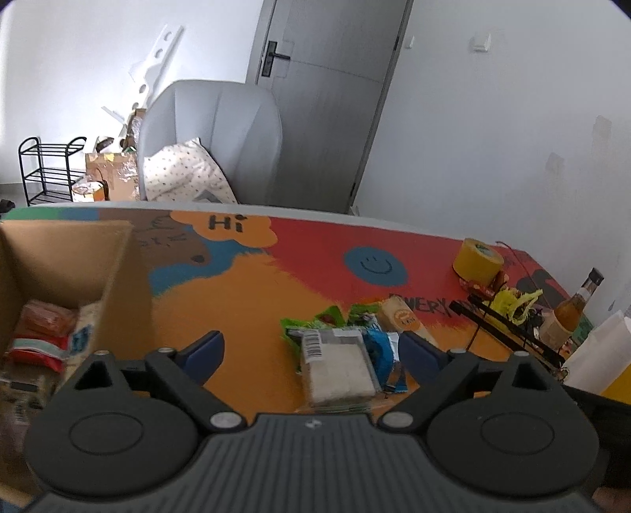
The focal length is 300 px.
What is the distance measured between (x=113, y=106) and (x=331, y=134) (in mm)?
1456

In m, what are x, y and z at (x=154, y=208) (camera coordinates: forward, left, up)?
(0.408, 0.247, 0.088)

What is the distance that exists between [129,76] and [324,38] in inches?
47.50

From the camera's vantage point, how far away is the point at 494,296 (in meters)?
0.380

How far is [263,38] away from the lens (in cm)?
132.7

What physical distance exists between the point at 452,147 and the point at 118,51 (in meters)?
1.950

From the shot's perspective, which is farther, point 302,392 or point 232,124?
point 232,124

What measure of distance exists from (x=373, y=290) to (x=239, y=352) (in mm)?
189

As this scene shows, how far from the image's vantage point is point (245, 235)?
1.310 feet

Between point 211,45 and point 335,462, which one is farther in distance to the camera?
point 211,45

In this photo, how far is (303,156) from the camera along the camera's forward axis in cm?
185.5

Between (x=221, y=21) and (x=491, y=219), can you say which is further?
(x=221, y=21)

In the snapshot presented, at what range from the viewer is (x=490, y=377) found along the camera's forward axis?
0.081 metres

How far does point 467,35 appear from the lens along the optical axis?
85.2 centimetres

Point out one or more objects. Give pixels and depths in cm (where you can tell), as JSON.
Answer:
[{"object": "grey armchair", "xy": [220, 130], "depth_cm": 87.7}, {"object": "white switch", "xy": [481, 42], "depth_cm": 77.2}, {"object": "dark lever handle", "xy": [282, 57], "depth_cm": 142.6}, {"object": "black wire rack", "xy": [43, 165]}, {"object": "grey door", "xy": [327, 99], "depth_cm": 163.5}, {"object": "spotted cushion", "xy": [181, 177], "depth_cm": 79.7}]

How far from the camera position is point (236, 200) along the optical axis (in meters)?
0.942

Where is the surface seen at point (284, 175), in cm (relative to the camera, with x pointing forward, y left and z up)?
(191.6, 18.6, 60.5)

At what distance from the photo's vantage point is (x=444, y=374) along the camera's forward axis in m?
0.080
